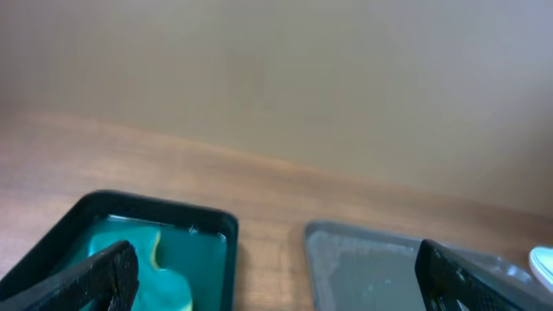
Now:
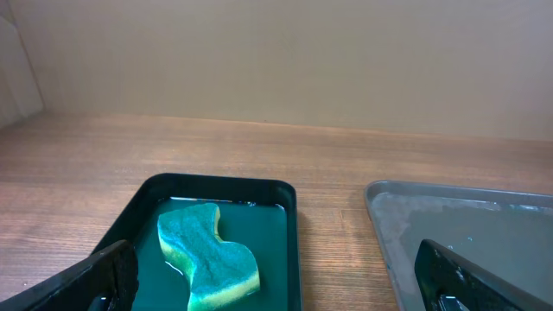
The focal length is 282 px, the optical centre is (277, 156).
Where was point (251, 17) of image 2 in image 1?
[219, 47]
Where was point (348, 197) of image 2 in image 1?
[287, 232]
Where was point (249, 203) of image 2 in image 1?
[191, 229]
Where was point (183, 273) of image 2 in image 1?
hidden
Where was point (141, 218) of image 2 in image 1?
[71, 236]
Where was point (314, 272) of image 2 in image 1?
[246, 306]
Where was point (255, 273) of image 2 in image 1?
[188, 305]
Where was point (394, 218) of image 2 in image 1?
[326, 257]
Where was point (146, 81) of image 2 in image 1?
[100, 87]
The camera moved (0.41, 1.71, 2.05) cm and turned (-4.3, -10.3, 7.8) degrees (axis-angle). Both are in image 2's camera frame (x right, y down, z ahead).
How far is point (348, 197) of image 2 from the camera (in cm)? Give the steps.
In image 1: (287, 232)
Lens distortion: small
Corrected for the turn = (287, 232) rotated by (4.3, 10.3, -7.8) degrees = (347, 206)
Disparity in y = 206 - 197 = 9 px, too small to triangulate
Depth: about 40.4 cm
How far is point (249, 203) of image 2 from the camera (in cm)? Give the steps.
In image 1: (191, 229)
Lens distortion: small
Corrected for the turn = (191, 229) rotated by (4.3, 10.3, -7.8) degrees = (254, 212)
Disparity in y = 212 - 203 = 9 px, too small to triangulate
Depth: about 36.2 cm
